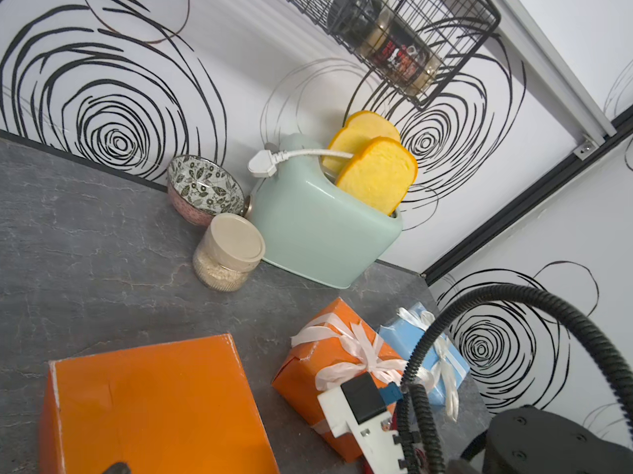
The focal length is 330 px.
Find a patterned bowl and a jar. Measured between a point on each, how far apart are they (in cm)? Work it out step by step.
Patterned bowl: pixel (205, 193), depth: about 53.9 cm
Jar: pixel (232, 247), depth: about 41.9 cm
Offset in the image plane: about 11.3 cm
Depth offset = 53.9 - 41.9 = 12.0 cm
Total distance = sqrt(offset in the image plane^2 + depth offset^2) = sqrt(11.3^2 + 12.0^2) = 16.5 cm
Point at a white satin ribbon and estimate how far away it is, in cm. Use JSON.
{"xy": [444, 365], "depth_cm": 50.8}
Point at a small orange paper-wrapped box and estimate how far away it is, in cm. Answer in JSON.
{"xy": [317, 354], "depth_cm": 39.2}
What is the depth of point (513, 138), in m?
0.615
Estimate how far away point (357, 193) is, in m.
0.488
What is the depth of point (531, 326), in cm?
68.9
